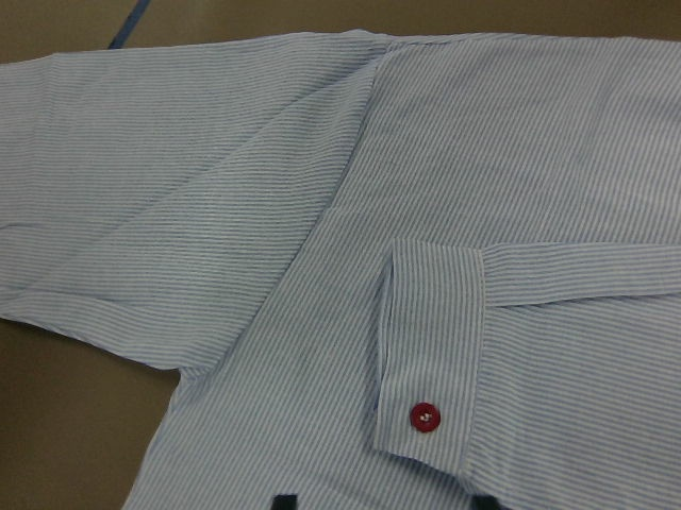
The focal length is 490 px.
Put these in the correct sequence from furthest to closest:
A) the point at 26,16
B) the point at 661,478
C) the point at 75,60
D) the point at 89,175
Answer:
the point at 26,16 > the point at 75,60 > the point at 89,175 > the point at 661,478

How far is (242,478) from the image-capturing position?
0.761ft

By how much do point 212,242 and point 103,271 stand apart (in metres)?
0.067

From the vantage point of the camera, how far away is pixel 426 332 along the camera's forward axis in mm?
239

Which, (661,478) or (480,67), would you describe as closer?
(661,478)

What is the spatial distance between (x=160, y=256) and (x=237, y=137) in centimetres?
8.4

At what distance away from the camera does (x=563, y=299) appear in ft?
0.761

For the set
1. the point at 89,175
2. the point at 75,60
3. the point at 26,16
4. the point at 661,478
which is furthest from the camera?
the point at 26,16

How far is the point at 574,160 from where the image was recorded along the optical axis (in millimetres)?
253

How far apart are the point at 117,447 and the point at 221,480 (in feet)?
0.196

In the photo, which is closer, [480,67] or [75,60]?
[480,67]

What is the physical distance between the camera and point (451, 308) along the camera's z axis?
240 mm

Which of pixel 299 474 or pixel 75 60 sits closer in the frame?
pixel 299 474

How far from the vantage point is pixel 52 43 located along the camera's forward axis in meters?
0.355

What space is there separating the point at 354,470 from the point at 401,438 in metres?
0.026

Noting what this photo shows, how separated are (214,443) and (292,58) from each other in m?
0.226

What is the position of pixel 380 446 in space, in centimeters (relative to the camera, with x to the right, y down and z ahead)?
(1.7, 8.8, 22.3)

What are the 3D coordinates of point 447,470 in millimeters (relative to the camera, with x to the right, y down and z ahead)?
(46, 94, 214)

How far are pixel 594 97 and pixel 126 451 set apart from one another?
30.5 cm

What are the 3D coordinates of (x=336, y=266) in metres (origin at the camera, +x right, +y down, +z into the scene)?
(-0.003, 0.007, 0.259)

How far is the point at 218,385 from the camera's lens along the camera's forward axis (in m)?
0.249

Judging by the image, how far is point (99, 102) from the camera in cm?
32.6

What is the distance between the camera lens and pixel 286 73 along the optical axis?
30.4 cm
